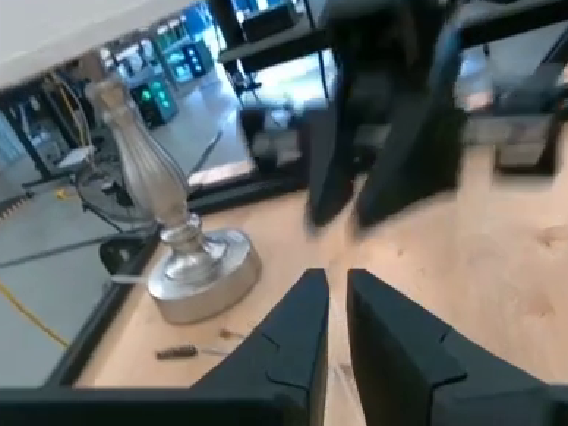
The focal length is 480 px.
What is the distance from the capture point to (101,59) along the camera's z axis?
1.401ft

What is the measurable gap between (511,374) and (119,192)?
2.804 meters

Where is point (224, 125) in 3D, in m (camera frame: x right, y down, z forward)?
(-0.510, -0.759, 4.078)

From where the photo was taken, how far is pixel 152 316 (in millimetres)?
532

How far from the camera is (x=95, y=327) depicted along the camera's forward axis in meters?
0.532

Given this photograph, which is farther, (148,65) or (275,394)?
(148,65)

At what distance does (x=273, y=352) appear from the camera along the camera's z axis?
2.65 inches

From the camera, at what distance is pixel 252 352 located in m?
0.067

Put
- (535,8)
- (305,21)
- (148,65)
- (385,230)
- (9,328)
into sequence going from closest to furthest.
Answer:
(385,230) < (535,8) < (305,21) < (9,328) < (148,65)

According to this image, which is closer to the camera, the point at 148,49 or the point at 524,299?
the point at 524,299

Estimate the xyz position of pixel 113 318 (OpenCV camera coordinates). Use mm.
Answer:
(-199, 123, 556)

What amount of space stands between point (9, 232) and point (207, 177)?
3693mm

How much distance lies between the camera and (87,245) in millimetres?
3066

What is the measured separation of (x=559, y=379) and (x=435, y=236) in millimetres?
193

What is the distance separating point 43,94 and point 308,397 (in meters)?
4.768

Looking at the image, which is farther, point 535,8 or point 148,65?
point 148,65

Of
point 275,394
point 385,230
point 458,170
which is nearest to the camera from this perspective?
point 275,394

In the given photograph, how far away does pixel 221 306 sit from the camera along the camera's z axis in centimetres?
49.5

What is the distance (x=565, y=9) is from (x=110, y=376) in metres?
0.967

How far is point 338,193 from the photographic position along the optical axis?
255 millimetres

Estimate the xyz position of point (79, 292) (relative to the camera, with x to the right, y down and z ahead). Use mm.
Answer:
(-1100, 425, 2560)

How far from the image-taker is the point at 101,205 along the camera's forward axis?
8.932 feet

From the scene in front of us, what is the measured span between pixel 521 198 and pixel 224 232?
12.91 inches
